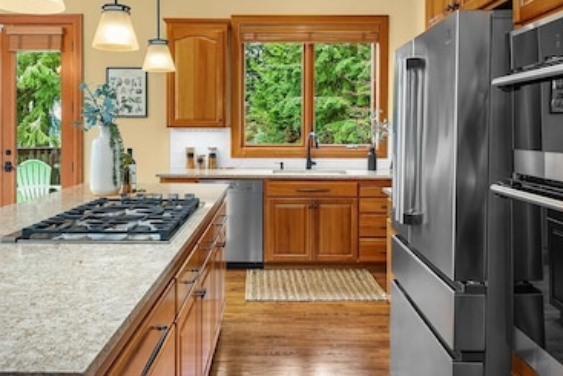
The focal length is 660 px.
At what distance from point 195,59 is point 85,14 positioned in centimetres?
124

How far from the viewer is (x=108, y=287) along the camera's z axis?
54.5 inches

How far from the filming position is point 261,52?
6.58 m

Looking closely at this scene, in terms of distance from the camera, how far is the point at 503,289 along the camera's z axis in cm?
194

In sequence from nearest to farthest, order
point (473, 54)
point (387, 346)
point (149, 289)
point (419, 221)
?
point (149, 289) < point (473, 54) < point (419, 221) < point (387, 346)

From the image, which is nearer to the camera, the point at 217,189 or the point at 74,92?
the point at 217,189

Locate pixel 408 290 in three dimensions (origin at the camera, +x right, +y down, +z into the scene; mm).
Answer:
(507, 410, 2620)

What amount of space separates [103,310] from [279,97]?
5563 millimetres

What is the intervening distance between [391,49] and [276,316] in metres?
3.25

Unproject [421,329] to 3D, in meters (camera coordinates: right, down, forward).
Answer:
(0.50, 0.51, 2.38)

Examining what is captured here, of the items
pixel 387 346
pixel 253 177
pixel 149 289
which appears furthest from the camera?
pixel 253 177

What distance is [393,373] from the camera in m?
2.96

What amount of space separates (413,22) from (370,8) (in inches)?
17.6

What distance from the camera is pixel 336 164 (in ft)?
21.6

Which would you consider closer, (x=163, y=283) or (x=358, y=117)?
(x=163, y=283)

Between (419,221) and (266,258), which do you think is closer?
(419,221)

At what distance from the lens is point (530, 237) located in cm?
171

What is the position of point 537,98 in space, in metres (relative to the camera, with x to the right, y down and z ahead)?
(0.64, -0.22, 1.65)

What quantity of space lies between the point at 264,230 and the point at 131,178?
2.29 m

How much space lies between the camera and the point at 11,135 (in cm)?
656

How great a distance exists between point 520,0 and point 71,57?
5.47 meters

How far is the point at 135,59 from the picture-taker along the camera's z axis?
648 cm

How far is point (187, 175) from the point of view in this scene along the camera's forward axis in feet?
19.5
